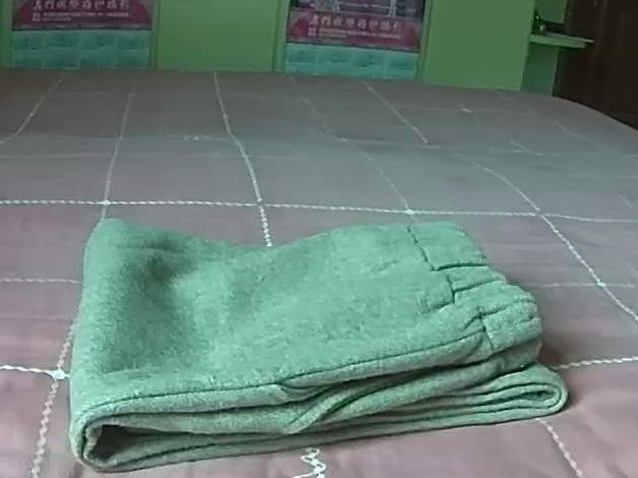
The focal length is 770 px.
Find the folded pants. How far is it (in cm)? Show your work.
Pixel: (302, 342)
Endpoints: (72, 345), (541, 345)
Size in pixels = 541 - 72 = 469 px
True size: about 30.6 cm
Distance from the camera = focal length * true size / size in pixels = 770 * 30.6 / 469 = 50.2 cm
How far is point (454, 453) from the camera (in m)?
0.45
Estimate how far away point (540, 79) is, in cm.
272.1
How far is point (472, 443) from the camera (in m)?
0.46
